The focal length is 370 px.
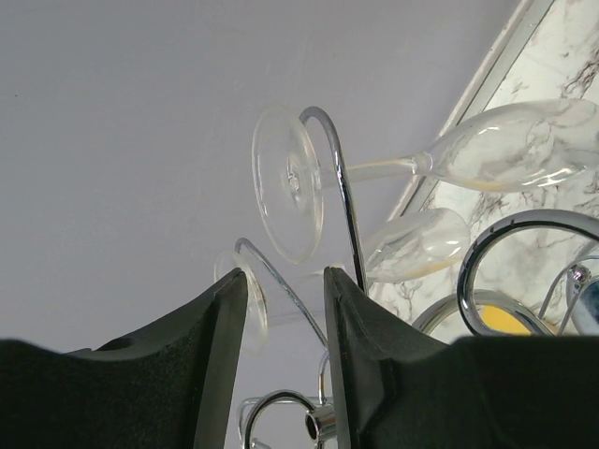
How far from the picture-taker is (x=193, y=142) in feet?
1.27

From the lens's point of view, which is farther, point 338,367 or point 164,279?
point 164,279

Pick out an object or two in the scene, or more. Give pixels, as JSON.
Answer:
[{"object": "chrome wine glass rack", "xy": [342, 182]}]

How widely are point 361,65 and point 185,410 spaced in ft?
1.31

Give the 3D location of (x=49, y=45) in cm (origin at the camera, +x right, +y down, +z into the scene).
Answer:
(-19.8, -14.4, 28.3)

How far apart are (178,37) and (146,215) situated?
20.3 centimetres

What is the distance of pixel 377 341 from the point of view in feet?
0.24

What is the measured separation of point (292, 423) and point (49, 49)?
1.891 ft

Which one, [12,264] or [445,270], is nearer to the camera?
[12,264]

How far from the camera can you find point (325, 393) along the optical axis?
0.558 feet

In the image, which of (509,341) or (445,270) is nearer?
(509,341)

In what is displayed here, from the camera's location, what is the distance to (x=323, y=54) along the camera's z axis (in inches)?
14.66

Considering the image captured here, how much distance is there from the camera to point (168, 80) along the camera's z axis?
0.33 meters

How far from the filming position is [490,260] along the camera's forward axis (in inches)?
17.67

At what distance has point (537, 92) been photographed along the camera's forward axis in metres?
0.39

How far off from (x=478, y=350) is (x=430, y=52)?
45.9cm

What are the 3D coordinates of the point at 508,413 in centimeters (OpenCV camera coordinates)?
(1.7, 1.5, 2.9)

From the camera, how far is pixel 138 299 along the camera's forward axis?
52.1 centimetres
